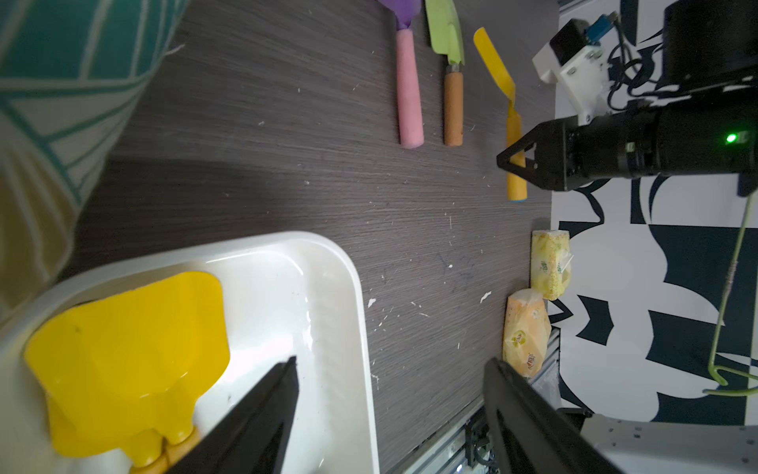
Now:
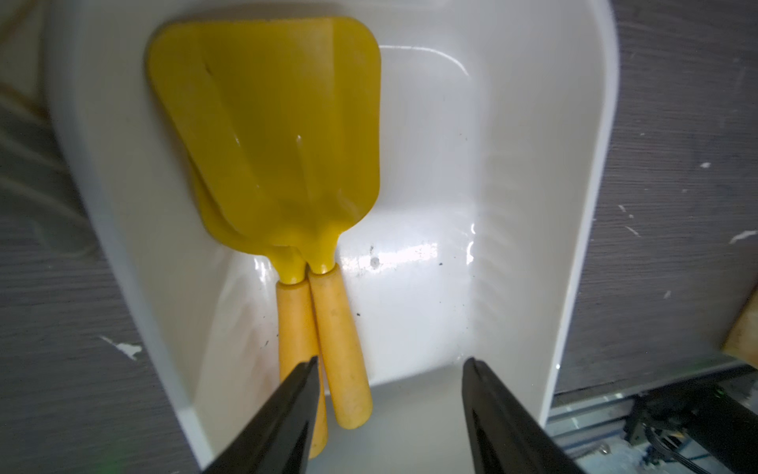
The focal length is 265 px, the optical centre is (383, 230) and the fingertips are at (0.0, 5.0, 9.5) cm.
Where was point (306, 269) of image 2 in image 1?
[163, 443]
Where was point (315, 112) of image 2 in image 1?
[172, 326]
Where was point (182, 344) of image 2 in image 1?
out of view
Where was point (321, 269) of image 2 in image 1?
[179, 438]
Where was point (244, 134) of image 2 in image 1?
[107, 360]
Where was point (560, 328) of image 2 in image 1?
[369, 414]
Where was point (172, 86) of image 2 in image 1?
[47, 355]
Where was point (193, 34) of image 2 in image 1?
[72, 314]
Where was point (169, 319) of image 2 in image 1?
out of view
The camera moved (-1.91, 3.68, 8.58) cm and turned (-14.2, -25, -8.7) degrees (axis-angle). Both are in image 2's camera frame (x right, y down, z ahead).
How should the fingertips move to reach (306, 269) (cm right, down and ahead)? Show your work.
Same point in image 1: (163, 443)
Lens distortion: small, but non-square pixels can throw off triangulation
Estimated depth ≈ 14.0 cm
Right of the camera = (x - centre x) * depth / focal length = (306 - 383) * 14.0 / 265 = -4.1 cm
Down from the camera = (y - centre y) * depth / focal length = (269 - 230) * 14.0 / 265 = 2.1 cm
Offset = (right, down, depth) - fingertips = (-4.1, 2.1, 14.0) - (0.0, 5.0, 9.5) = (-4.1, -2.9, 4.5) cm
If I closed now, would that point be between the fingertips? no
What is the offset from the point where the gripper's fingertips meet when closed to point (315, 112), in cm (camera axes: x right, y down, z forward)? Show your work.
Same point in image 1: (172, 326)
Lens distortion: small, but non-square pixels can throw off triangulation
Estimated depth ≈ 9.8 cm
Right of the camera ≈ -2.5 cm
Down from the camera ≈ -4.1 cm
Offset = (right, down, depth) - fingertips = (-2.5, -4.1, 9.8) - (0.0, 5.0, 9.5) = (-2.5, -9.1, 0.3) cm
If I closed now, would that point be between the fingertips? no
